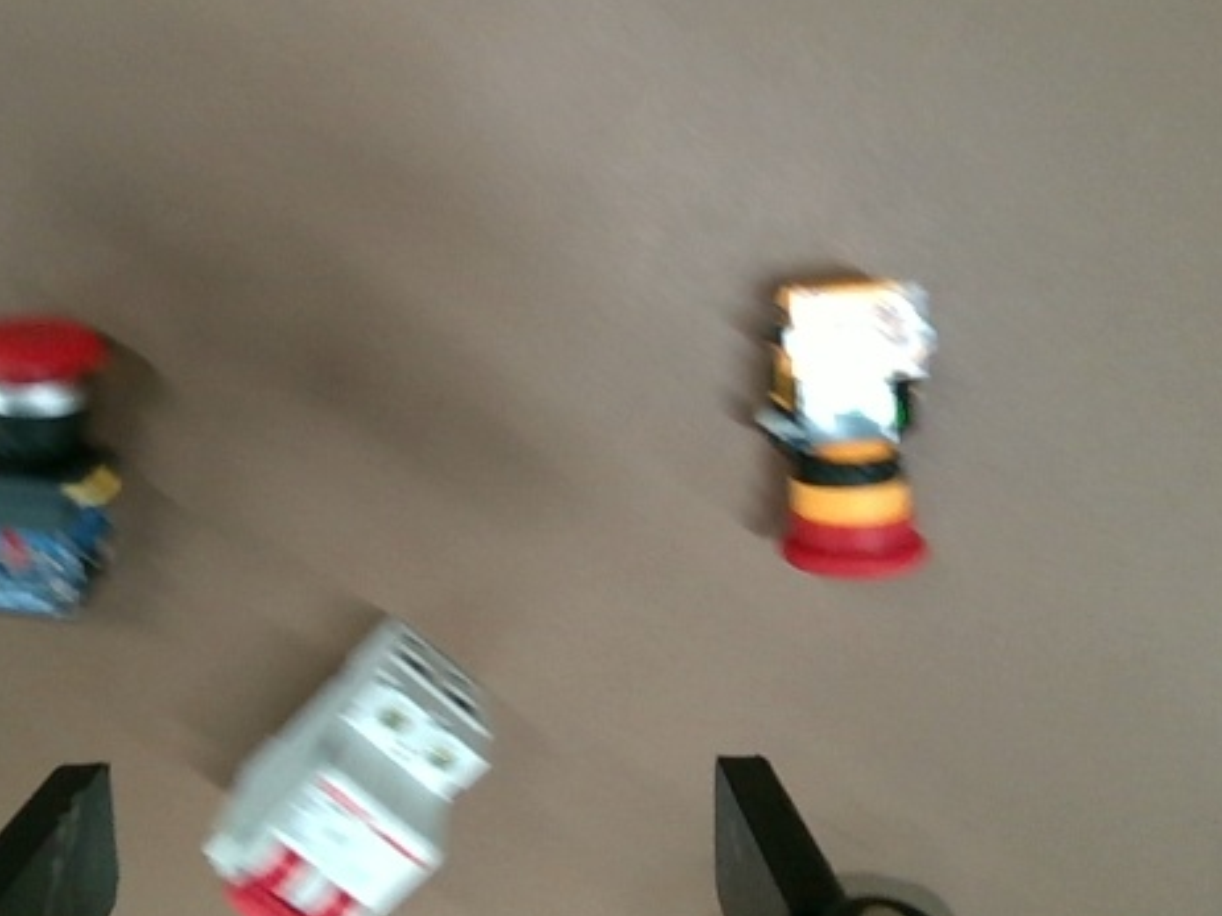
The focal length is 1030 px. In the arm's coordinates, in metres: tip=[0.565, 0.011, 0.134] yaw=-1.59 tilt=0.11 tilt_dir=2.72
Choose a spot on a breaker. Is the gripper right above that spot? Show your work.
Breaker: pixel (331, 824)
Going straight down, the gripper lands at: (459, 507)
Gap right in the image ≈ -0.030 m
Gap up in the image ≈ -0.063 m
Image right, in the arm's axes = (cos(yaw), sin(yaw)) = (cos(-1.59), sin(-1.59)) = (-0.019, -1.000)
Image up, in the arm's axes = (-sin(yaw), cos(yaw)) = (1.000, -0.019)
Move = gap right · image right + gap up · image up = -0.030 · (-0.019, -1.000) + (-0.063) · (1.000, -0.019) = (-0.062, 0.031) m
Goal = tip + move = (0.565, 0.011) + (-0.062, 0.031) = (0.503, 0.042) m
Distance to move = √((-0.062)² + 0.031²) = 0.069 m
Lined up (within 0.02 m)? 0.069 ≥ 0.02, so no
